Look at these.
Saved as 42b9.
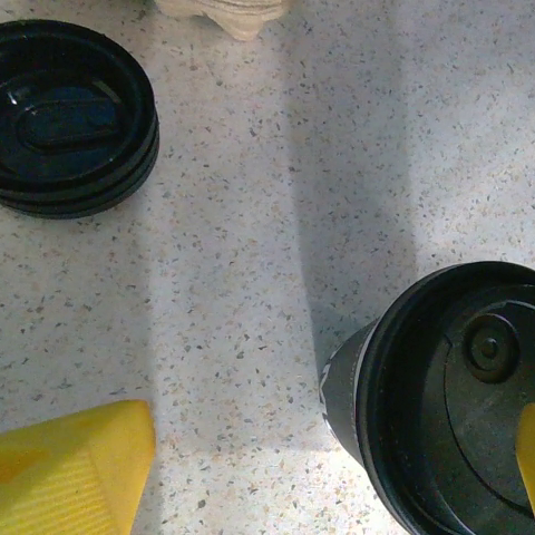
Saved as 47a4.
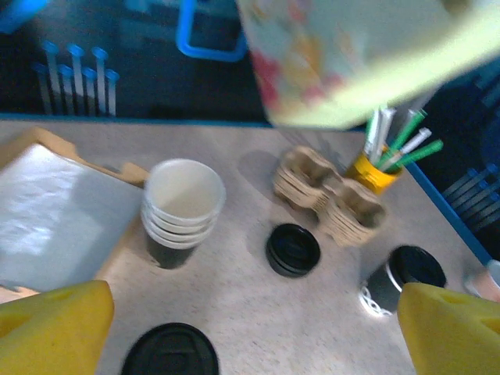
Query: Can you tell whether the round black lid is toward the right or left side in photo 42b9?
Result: right
